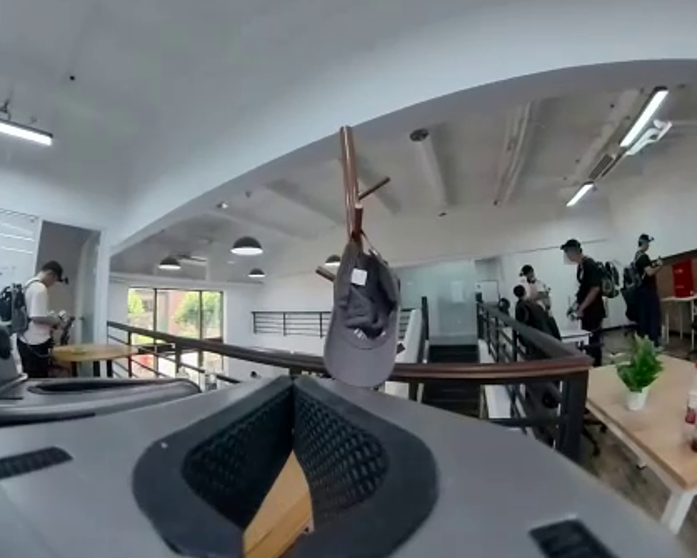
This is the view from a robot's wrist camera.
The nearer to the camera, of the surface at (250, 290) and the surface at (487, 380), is the surface at (487, 380).
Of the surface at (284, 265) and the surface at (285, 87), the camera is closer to the surface at (285, 87).
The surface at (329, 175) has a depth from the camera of 4.13 m.
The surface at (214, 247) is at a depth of 5.65 m.
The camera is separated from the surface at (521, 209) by 4.96 m.
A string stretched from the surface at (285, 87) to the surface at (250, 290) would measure 5.71 m.
